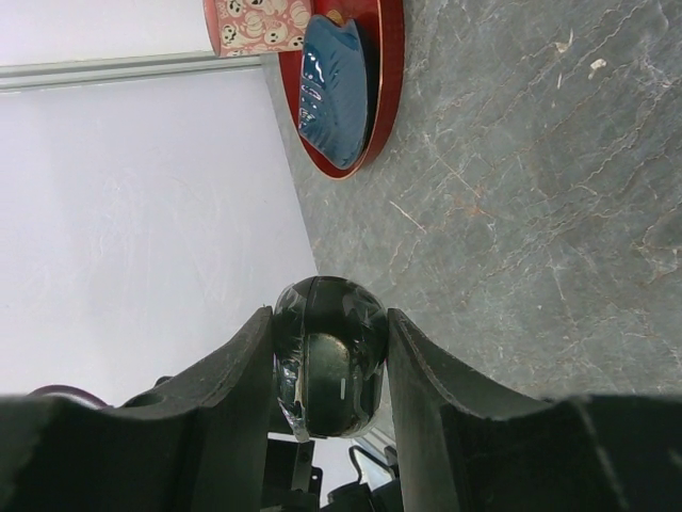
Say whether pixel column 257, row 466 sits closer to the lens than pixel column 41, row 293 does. Yes
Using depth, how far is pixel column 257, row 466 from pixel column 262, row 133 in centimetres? 81.4 cm
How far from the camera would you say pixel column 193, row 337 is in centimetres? 76.7 cm
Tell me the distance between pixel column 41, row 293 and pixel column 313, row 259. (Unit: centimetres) 48.1 cm
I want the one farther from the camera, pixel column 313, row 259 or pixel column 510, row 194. Pixel column 313, row 259
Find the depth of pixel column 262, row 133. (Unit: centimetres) 84.1 cm
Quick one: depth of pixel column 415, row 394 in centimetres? 8.4 cm
